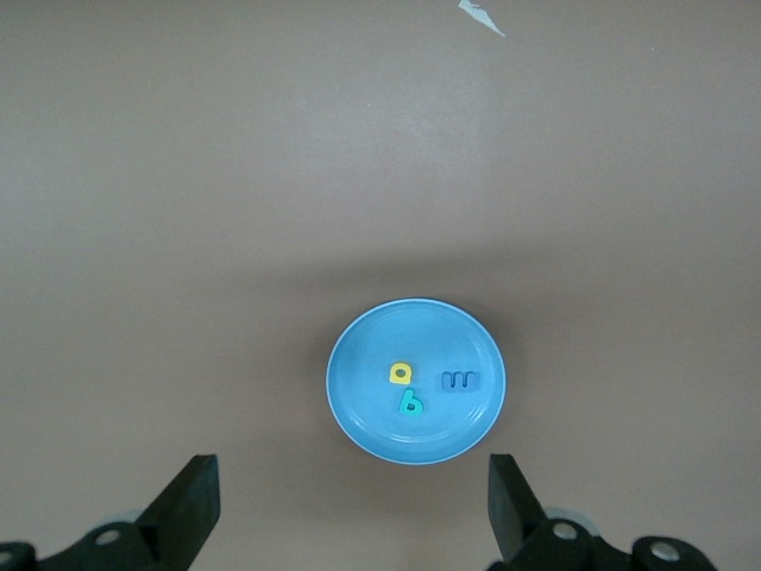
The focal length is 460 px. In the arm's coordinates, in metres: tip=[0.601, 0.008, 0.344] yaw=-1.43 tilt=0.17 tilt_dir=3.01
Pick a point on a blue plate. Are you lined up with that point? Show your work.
Blue plate: pixel (416, 369)
Going straight down, the gripper lands at: (389, 267)
Error right in the picture ≈ 0.029 m
Error up in the picture ≈ -0.115 m
Picture right, in the arm's axes = (cos(yaw), sin(yaw)) = (cos(-1.43), sin(-1.43)) = (0.140, -0.990)
Picture up, in the arm's axes = (-sin(yaw), cos(yaw)) = (0.990, 0.140)
Move = error right × picture right + error up × picture up = 0.029 × (0.140, -0.990) + (-0.115) × (0.990, 0.140) = (-0.110, -0.045) m
Goal = tip + move = (0.601, 0.008) + (-0.110, -0.045) = (0.491, -0.037) m
Distance to move = √((-0.110)² + (-0.045)²) = 0.119 m
Lined up (within 0.02 m)? 0.119 ≥ 0.02, so no
